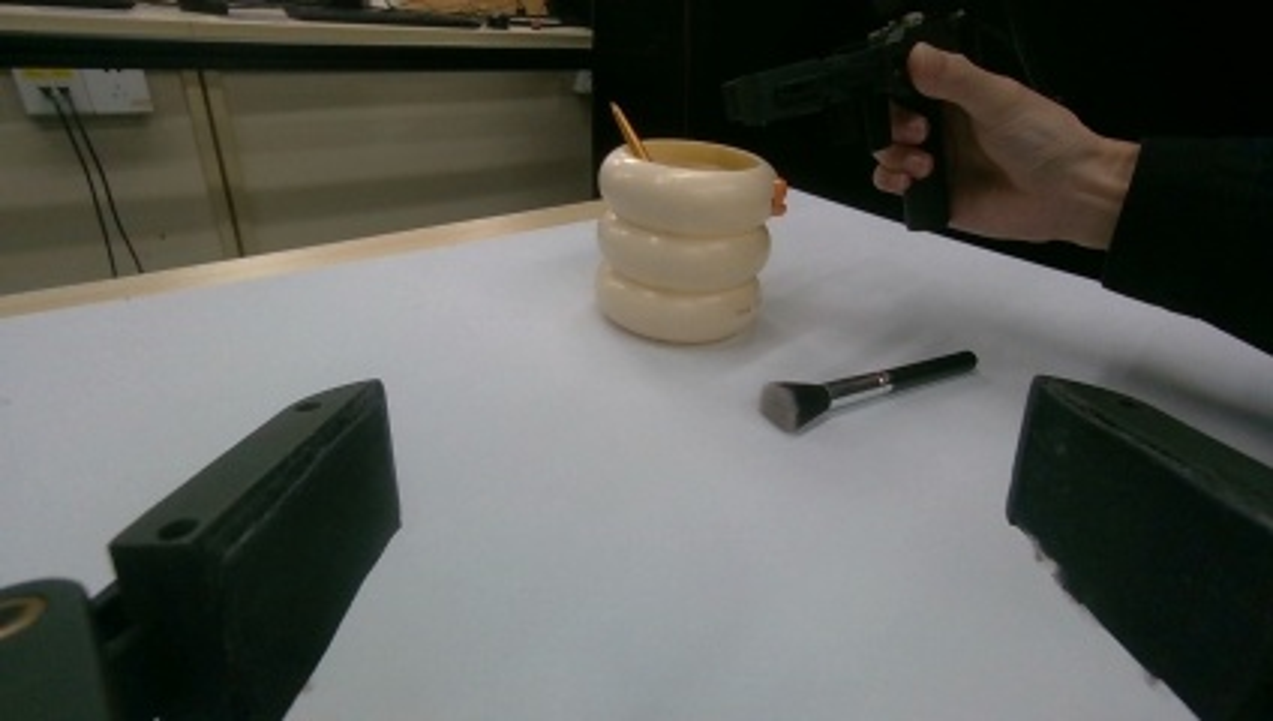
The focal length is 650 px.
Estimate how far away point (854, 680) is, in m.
0.196
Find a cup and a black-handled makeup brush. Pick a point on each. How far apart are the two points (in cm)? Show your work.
Cup: at (692, 199), depth ≈ 33.3 cm
Black-handled makeup brush: at (797, 404), depth ≈ 30.6 cm
Offset in the image plane ≈ 11.3 cm
Depth offset = 33.3 - 30.6 = 2.7 cm
Distance = √(offset in the image plane² + depth offset²) = √(11.3² + 2.7²) = 11.6 cm
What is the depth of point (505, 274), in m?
0.448
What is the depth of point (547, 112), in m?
1.808
